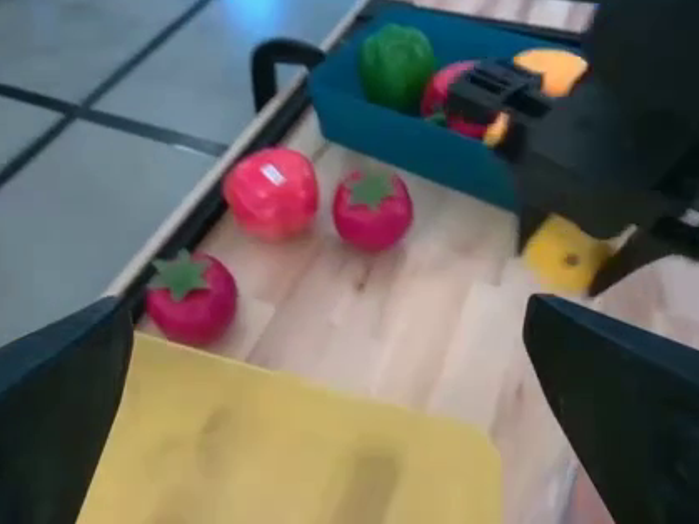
Prompt: If you slide a sheet of paper down over the printed photo from its top edge, which of the red tomato at pixel (271, 182) or the green calyx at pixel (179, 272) gets hidden first?
Response: the red tomato

Prompt: Would a line sliding down from the top of the photo reach the green calyx before the red tomato at pixel (271, 182)?
Response: no

